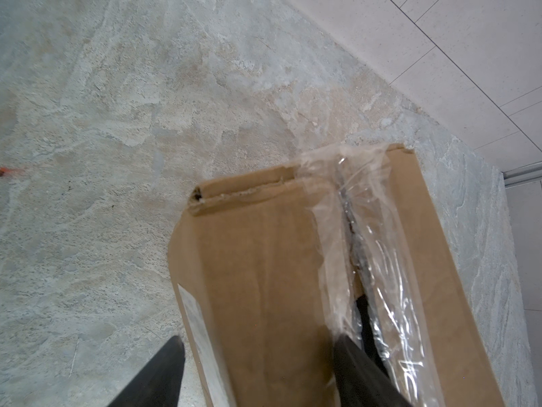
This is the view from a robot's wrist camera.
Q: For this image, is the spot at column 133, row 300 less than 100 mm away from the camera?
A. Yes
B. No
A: B
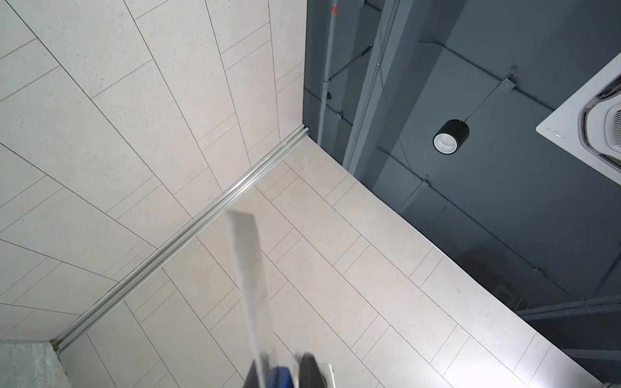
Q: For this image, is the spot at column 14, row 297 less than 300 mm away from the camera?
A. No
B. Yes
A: A
